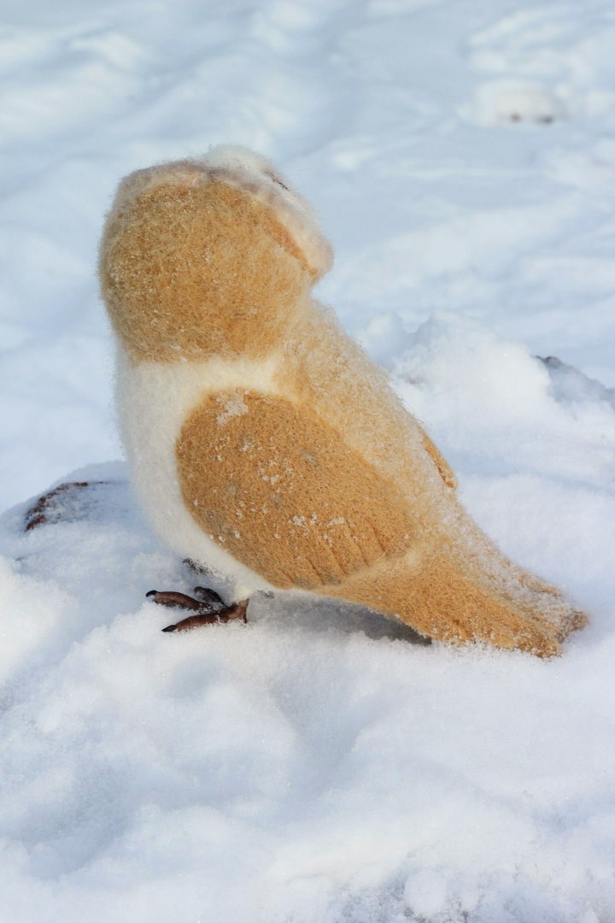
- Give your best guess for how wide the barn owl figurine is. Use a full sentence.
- The barn owl figurine has a width of 70 mm.
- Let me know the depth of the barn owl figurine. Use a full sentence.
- The distance from the camera to the barn owl figurine is 381 mm.
